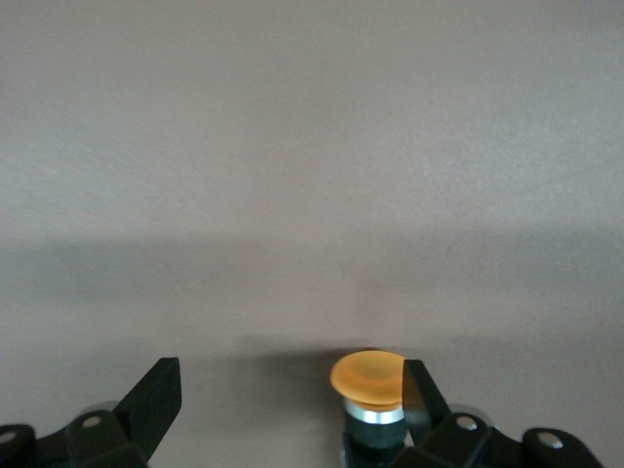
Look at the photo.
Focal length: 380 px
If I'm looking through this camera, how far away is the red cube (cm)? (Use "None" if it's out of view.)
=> None
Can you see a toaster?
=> no
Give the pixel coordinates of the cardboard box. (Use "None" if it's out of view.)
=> None
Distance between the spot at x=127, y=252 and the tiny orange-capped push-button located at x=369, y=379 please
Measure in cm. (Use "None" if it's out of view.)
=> That's roughly 12.9 centimeters.
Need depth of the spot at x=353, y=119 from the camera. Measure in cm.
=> It's 17.9 centimeters away.
